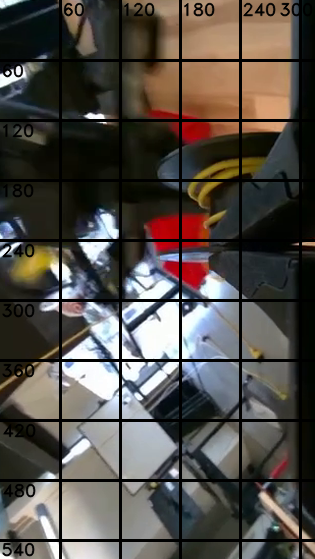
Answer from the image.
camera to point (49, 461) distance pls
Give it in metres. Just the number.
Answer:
4.21
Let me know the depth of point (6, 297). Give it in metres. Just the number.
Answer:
3.51
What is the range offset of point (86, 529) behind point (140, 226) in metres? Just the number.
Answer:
3.66
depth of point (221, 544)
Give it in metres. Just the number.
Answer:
3.74
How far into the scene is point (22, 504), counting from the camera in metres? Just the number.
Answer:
4.08
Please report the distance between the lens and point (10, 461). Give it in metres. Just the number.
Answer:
3.97
